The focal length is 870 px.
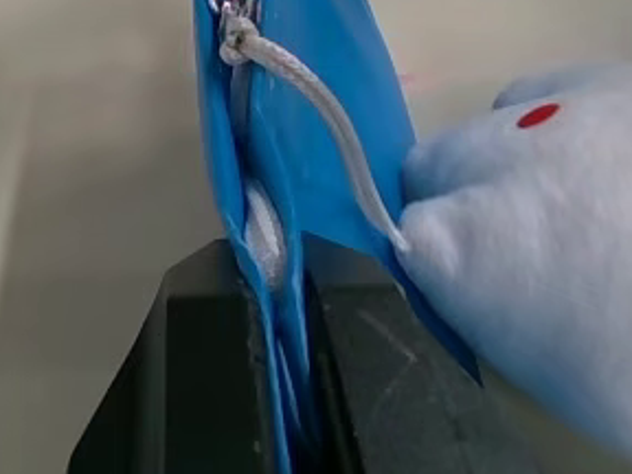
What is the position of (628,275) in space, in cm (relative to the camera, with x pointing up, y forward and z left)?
(-0.5, 12.6, -4.2)

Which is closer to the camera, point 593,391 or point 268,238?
point 268,238

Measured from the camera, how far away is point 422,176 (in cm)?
14.5

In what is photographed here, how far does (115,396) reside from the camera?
69mm

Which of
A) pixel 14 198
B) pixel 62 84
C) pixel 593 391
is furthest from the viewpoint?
pixel 62 84

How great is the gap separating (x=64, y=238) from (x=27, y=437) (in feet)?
0.192

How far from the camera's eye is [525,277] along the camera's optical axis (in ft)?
0.433

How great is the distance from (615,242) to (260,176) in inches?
2.33

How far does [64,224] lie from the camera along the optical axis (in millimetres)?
211

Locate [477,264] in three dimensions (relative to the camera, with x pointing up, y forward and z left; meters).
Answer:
(-0.004, 0.135, -0.023)

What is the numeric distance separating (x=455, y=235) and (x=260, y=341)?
70 mm

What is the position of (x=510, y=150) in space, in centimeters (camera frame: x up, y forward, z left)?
(1.4, 14.1, -3.0)

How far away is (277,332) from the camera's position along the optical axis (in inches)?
3.10

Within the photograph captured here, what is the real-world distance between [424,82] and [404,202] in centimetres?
11.2

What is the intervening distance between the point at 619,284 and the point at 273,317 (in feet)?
0.214

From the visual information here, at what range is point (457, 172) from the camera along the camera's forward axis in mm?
140

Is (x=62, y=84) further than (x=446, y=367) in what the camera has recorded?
Yes

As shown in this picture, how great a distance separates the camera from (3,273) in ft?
0.656

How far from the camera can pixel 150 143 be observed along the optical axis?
23.3 centimetres

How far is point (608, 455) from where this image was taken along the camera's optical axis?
5.91 inches

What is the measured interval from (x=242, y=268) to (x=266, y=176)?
14 millimetres

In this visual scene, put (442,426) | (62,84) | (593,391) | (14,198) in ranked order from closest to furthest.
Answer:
1. (442,426)
2. (593,391)
3. (14,198)
4. (62,84)
